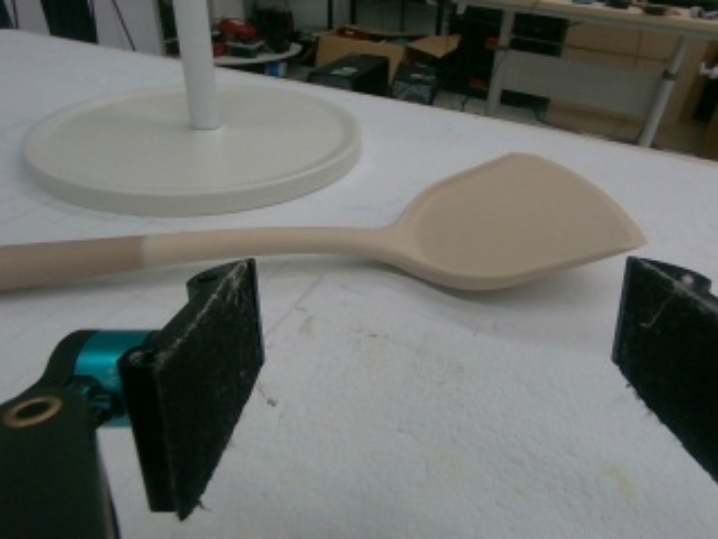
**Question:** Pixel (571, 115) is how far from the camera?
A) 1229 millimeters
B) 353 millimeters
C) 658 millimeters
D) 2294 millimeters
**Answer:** D) 2294 millimeters

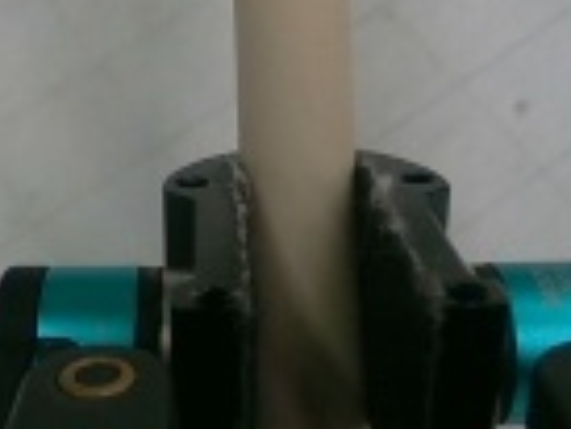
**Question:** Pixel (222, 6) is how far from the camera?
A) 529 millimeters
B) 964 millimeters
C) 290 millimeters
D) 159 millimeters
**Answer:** D) 159 millimeters

